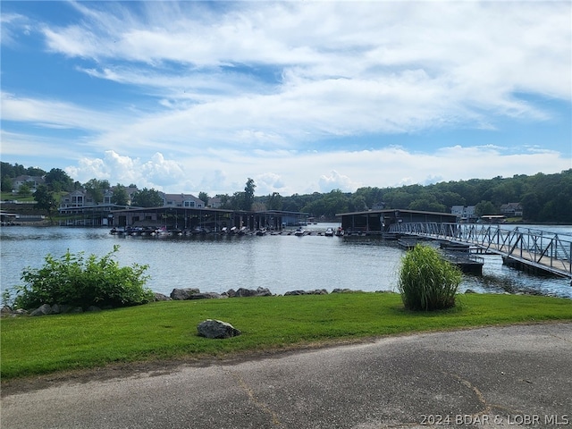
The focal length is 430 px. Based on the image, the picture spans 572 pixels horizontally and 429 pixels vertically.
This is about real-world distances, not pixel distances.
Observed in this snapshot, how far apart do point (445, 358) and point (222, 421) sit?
4.00m

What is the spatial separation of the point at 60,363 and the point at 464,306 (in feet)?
34.0

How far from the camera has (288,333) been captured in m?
8.67

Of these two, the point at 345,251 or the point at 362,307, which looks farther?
the point at 345,251

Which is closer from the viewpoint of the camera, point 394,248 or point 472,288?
point 472,288

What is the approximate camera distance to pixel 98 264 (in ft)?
47.6

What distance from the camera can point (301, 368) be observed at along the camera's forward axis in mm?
6777

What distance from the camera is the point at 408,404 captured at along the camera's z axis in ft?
18.2

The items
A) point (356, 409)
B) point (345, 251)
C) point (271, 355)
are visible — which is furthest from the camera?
point (345, 251)

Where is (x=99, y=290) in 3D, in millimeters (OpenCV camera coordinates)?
(-5925, 2430, 13734)

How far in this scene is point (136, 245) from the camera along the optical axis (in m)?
71.2

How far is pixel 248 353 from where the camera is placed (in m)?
7.59

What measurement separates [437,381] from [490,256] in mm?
45955

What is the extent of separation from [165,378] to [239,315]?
4694mm

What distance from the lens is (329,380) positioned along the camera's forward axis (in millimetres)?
6293

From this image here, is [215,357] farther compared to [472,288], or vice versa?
[472,288]

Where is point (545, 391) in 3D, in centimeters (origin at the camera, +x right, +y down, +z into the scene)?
(357, 242, 593)

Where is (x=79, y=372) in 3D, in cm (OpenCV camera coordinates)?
(-317, 242, 662)

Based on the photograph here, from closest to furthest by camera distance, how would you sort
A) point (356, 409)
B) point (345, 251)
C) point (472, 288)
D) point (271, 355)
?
point (356, 409)
point (271, 355)
point (472, 288)
point (345, 251)

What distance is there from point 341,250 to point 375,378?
55.2m

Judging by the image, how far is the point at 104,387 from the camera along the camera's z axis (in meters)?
6.05

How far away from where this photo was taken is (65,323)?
10.1 m

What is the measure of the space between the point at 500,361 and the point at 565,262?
2276 centimetres
